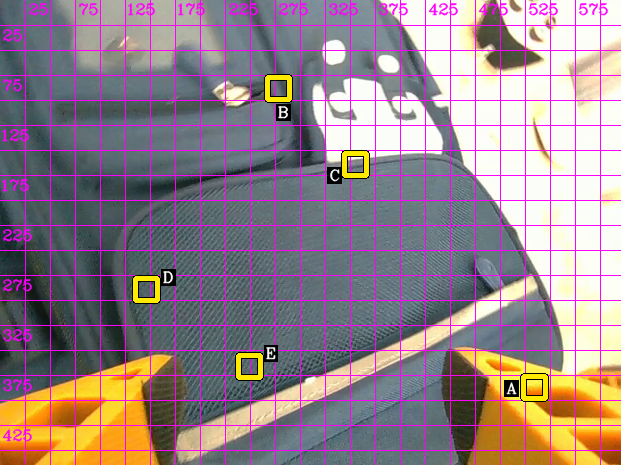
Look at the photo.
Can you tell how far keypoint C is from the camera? Looks like 22.1 centimeters.
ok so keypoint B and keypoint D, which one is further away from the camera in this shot That would be keypoint B.
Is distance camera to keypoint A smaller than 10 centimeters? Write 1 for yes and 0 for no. 1
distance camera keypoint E I'd estimate 15.8 centimeters.
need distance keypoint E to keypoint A Roughly 11.4 centimeters in a straight line.
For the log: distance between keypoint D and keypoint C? They're about 13.1 centimeters apart.
